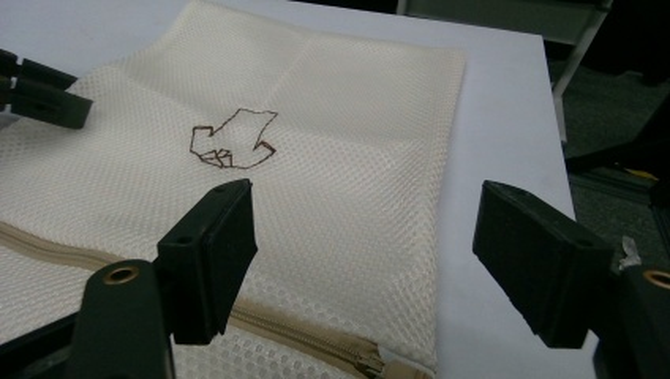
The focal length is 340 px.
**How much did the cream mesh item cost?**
I can't tell its price from the photo.

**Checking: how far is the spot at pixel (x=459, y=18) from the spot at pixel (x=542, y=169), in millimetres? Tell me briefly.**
approx 1798 mm

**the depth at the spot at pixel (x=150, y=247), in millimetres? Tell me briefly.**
About 172 mm.

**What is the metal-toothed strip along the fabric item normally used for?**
Opening and closing the bag

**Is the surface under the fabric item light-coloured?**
Yes, it is.

